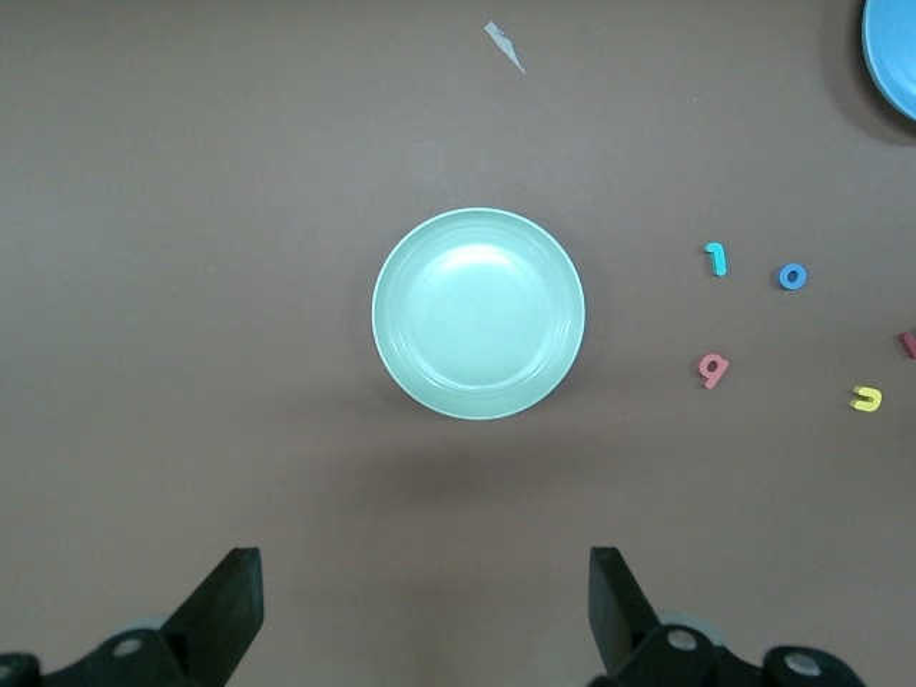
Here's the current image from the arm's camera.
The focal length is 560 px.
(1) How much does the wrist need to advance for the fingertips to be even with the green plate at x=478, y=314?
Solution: 37.8 centimeters
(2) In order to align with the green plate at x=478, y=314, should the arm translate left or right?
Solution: Right
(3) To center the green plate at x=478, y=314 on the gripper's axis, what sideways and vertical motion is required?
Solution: 2.5 centimeters right / 6.4 centimeters up
